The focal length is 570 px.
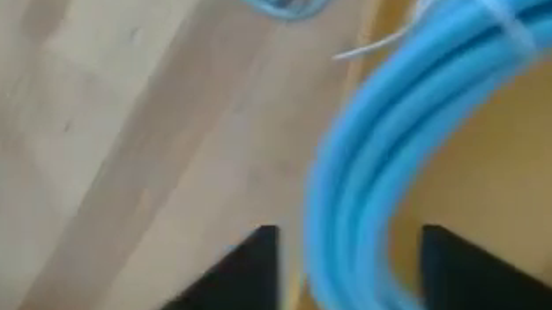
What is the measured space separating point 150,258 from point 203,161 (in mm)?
44

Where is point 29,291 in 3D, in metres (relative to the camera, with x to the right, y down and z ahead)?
(-0.097, 0.054, 0.227)

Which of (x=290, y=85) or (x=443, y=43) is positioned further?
(x=290, y=85)

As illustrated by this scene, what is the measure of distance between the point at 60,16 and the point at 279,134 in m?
0.09

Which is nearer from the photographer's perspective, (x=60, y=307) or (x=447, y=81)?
(x=447, y=81)

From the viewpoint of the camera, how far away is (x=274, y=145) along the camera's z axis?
194 millimetres

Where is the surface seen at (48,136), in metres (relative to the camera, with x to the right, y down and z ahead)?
(-0.082, -0.007, 0.208)

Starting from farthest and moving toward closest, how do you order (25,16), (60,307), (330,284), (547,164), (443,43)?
(60,307), (25,16), (547,164), (330,284), (443,43)

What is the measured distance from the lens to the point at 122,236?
21.3 cm

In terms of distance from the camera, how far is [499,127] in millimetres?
175

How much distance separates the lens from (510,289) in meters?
0.08

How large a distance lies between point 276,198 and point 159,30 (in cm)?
6.9

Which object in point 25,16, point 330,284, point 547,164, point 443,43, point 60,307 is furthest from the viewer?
point 60,307

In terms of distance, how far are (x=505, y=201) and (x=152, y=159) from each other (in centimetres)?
12.0

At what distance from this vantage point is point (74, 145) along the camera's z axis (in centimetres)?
20.7

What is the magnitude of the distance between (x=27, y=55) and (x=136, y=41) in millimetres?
41

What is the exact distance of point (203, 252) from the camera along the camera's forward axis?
0.21 meters

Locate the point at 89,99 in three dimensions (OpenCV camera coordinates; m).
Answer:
(-0.065, -0.020, 0.202)

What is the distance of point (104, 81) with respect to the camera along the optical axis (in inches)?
7.83

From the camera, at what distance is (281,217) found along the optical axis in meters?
0.20

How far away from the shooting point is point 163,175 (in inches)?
8.04

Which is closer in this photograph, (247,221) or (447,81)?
(447,81)

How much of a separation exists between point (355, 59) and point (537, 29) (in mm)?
76
